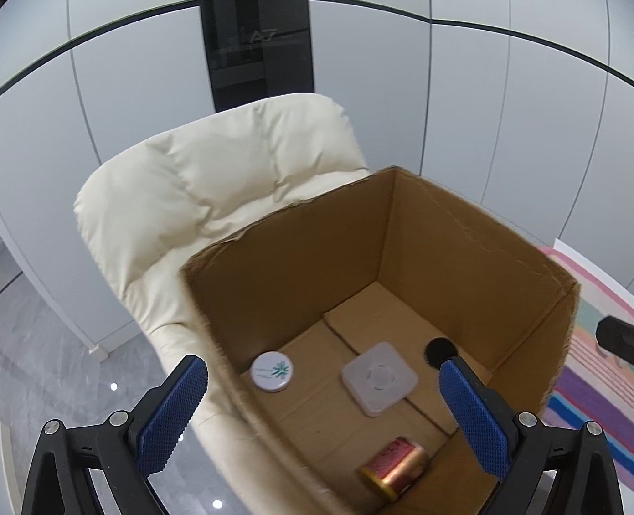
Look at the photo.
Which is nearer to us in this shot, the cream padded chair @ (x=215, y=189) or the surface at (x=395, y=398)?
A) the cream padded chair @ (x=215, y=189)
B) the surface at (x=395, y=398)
B

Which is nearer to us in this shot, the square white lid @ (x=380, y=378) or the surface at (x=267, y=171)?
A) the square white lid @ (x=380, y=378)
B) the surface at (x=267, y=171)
A

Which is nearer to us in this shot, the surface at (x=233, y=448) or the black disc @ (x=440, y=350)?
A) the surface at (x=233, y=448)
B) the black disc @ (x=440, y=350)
A

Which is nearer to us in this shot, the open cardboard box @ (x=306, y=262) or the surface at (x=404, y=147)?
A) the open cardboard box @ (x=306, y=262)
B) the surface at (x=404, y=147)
A

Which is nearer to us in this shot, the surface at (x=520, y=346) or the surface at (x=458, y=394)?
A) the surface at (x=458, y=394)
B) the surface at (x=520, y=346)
A

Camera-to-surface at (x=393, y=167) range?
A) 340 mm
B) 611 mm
A

